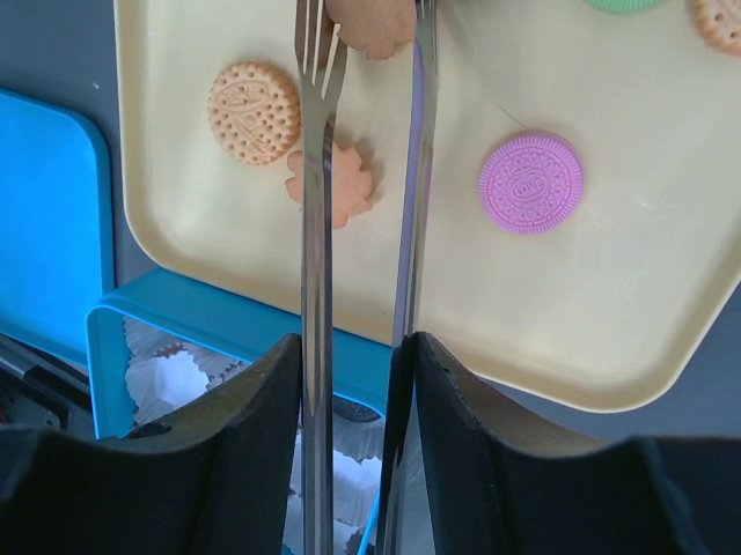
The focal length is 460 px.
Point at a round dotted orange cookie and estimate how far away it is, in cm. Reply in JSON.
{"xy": [252, 98], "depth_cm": 21.8}
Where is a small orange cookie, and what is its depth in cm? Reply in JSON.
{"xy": [351, 182], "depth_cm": 21.7}
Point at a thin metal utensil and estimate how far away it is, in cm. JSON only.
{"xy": [325, 46], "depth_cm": 18.2}
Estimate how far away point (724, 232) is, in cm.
19.1
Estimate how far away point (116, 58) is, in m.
0.243
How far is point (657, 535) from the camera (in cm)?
3.0
